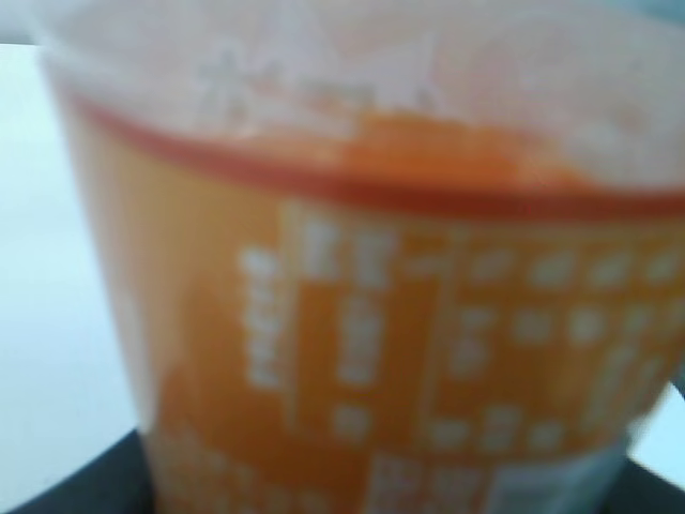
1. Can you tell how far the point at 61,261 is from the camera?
Around 25.5 centimeters.
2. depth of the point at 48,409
Around 19.2 centimeters.
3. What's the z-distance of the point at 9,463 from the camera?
Around 17.8 centimeters.
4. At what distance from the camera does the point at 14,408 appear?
Around 19.0 centimeters.
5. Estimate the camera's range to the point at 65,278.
Around 24.8 centimeters.
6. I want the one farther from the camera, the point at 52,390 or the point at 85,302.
The point at 85,302.
